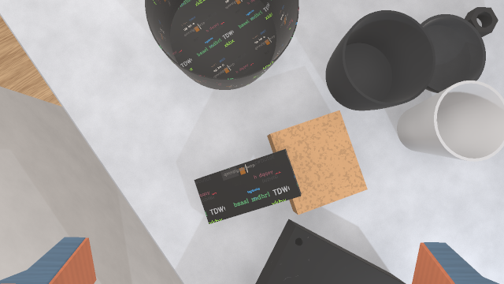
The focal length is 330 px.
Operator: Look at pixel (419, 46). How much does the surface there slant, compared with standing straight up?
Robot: 2°.
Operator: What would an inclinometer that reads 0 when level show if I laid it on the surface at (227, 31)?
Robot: 0°.
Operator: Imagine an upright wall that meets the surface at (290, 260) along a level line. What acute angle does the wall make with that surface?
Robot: 90°.
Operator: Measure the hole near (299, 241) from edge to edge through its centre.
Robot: 0.3 inches.
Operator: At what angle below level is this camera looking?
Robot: 85°.
